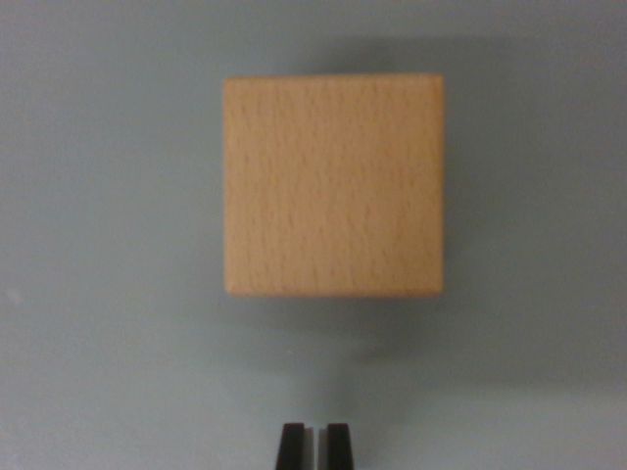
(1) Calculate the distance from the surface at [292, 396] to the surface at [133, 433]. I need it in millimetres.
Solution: 45
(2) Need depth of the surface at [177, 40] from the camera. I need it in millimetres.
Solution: 163
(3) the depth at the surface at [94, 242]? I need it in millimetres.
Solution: 165
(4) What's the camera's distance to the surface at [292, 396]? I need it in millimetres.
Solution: 164
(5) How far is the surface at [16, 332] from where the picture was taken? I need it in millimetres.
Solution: 167
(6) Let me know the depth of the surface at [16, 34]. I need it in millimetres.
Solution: 165
